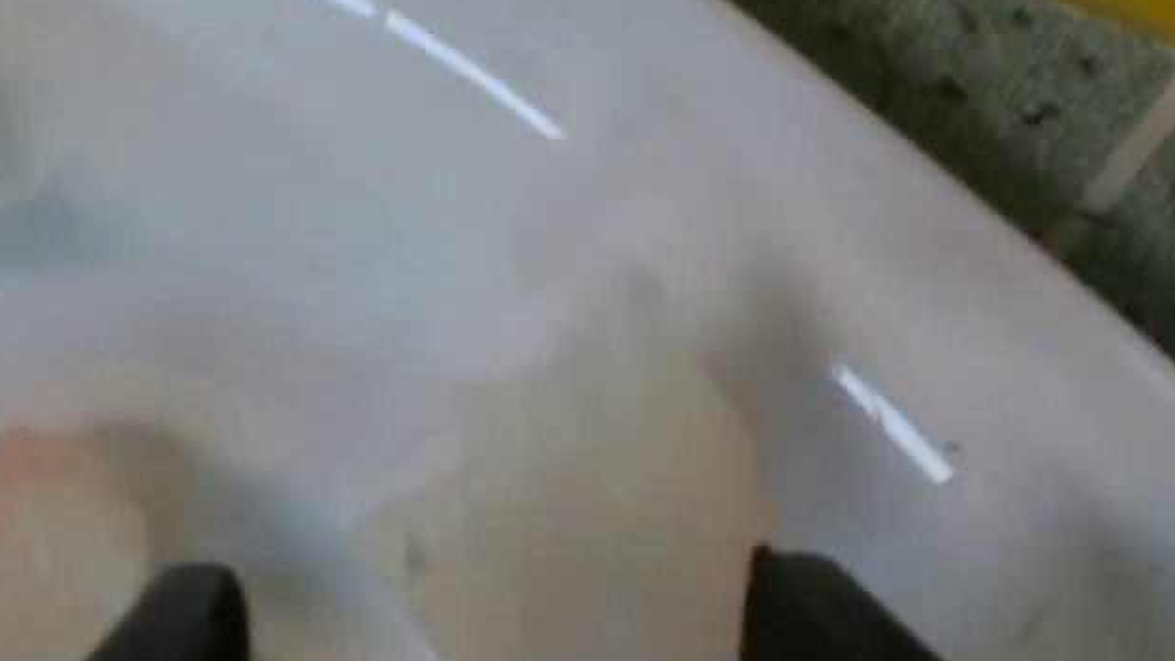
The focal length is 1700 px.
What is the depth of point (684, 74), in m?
0.142
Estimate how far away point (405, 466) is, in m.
0.165
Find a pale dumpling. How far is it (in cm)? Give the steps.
Location: (582, 554)
Edges: (448, 660), (746, 420)
Size in pixels = √((746 - 448)² + (660 - 420)²) = 383 px
Real size ≈ 3.7 cm
Distance from the camera = focal length × real size / size in pixels = 1700 × 3.7 / 383 = 16.4 cm
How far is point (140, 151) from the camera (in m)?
0.163
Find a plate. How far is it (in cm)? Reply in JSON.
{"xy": [321, 159], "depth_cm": 16.0}
